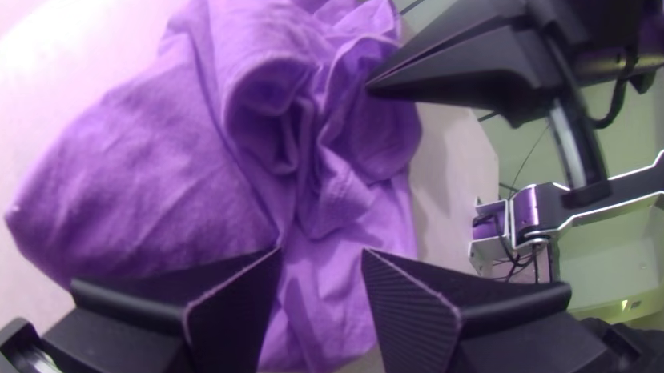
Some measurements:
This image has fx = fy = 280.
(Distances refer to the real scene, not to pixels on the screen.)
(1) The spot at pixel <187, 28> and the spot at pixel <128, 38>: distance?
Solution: The actual distance between the spot at pixel <187, 28> and the spot at pixel <128, 38> is close to 7.6 centimetres.
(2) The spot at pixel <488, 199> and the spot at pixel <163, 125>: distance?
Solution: The actual distance between the spot at pixel <488, 199> and the spot at pixel <163, 125> is close to 49.5 centimetres.
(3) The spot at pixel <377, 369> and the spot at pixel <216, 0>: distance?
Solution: The actual distance between the spot at pixel <377, 369> and the spot at pixel <216, 0> is close to 29.2 centimetres.
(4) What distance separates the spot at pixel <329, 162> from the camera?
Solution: Measured from the camera, the spot at pixel <329, 162> is 13.3 centimetres away.
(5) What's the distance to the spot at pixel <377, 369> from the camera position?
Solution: The distance between the lens and the spot at pixel <377, 369> is 20.0 centimetres.
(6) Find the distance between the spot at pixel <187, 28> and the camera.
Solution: The spot at pixel <187, 28> appears at a camera distance of 10.9 centimetres.
